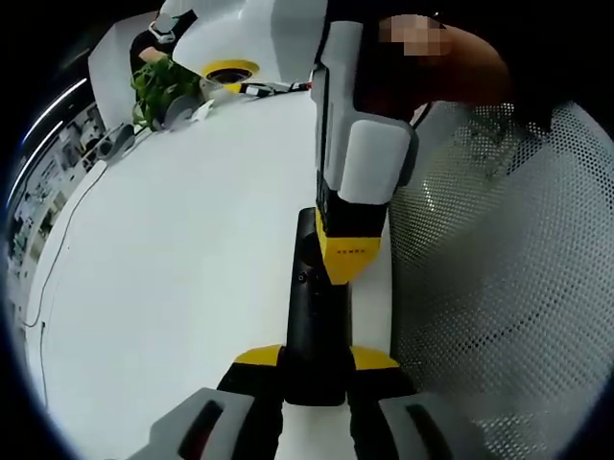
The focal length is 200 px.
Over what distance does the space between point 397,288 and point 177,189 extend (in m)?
0.285

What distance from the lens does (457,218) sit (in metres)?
0.125

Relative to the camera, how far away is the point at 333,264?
0.098 meters

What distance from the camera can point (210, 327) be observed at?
0.418 feet

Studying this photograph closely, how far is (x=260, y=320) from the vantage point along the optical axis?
0.434ft

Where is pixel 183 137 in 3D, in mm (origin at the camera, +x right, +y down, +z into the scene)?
(-291, -233, 325)

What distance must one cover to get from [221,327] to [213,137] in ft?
1.092

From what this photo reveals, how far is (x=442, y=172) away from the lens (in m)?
0.146

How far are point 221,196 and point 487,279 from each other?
251 millimetres

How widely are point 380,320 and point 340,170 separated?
0.363 feet

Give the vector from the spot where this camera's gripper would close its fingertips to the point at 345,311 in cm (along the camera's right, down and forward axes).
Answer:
(2.1, -0.7, 0.0)

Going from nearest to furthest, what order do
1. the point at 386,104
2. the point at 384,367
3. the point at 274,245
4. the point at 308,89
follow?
1. the point at 386,104
2. the point at 384,367
3. the point at 274,245
4. the point at 308,89

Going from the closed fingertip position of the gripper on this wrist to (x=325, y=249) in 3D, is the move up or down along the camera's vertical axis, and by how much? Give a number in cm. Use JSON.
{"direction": "up", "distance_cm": 4.8}

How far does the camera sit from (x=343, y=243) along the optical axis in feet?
0.287

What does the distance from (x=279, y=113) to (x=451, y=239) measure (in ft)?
1.246

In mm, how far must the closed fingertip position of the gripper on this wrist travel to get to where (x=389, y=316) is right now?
55

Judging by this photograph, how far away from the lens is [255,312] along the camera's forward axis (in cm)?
13.5

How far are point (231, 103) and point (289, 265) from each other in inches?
21.75

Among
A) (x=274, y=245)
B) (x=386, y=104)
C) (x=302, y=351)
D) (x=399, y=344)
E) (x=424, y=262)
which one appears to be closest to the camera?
(x=386, y=104)

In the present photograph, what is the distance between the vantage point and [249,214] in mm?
187

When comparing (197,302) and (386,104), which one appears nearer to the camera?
(386,104)

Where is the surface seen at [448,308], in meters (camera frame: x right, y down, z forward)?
(0.089, 0.043, 0.111)

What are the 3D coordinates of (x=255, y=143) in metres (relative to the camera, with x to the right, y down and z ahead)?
(-0.093, -0.153, 0.270)

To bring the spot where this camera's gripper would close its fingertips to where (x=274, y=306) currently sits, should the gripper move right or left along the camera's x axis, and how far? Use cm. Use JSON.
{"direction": "left", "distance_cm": 2.8}

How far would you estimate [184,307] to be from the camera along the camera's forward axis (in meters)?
0.134

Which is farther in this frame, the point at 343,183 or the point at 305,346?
the point at 305,346

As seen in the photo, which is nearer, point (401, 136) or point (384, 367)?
point (401, 136)
